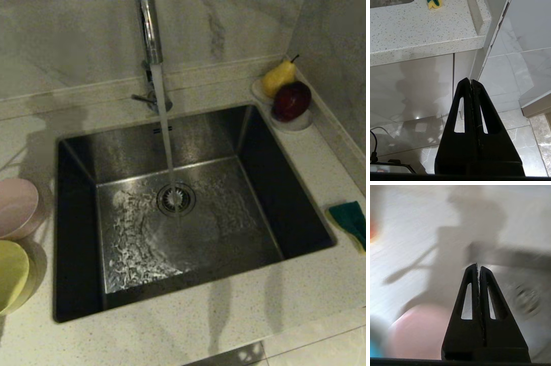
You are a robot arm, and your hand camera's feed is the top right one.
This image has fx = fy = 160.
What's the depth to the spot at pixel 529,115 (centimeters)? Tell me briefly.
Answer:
Roughly 107.8 cm.
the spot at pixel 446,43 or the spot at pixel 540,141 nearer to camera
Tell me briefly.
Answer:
The spot at pixel 446,43, it seems.
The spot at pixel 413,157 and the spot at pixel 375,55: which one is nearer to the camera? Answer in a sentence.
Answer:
The spot at pixel 375,55 is closest.
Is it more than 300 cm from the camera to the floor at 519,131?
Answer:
No.
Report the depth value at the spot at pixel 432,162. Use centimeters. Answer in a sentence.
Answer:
Its depth is about 101.7 cm.
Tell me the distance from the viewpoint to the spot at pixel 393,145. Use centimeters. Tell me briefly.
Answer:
Roughly 102.9 cm.
